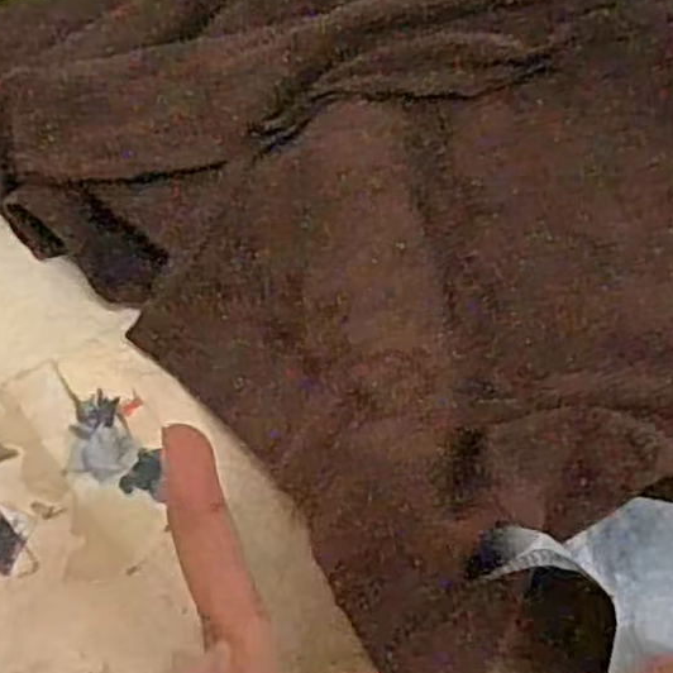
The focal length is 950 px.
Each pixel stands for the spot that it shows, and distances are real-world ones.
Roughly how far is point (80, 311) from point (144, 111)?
97mm

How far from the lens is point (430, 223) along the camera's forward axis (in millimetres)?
433

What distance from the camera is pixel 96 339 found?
43.0 cm

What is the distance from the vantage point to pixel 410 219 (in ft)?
1.417

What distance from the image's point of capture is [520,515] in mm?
368

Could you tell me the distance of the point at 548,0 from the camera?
47.1 centimetres

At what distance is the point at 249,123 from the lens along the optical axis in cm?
43.5

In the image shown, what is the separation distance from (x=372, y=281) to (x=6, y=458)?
0.574 ft

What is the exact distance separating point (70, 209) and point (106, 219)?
0.016 m

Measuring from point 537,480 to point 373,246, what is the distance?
12.6 centimetres

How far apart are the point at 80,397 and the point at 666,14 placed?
329mm

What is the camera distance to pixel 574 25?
1.526 ft

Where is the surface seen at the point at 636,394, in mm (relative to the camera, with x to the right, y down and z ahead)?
(122, 24, 389)

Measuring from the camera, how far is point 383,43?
0.463m

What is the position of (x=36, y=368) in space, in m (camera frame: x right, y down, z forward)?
(-0.135, 0.015, 0.424)

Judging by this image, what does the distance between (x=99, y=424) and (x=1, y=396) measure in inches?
1.86

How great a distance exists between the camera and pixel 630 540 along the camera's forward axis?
0.361 m

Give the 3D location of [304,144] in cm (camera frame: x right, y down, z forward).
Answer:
(-1.5, -8.8, 43.4)
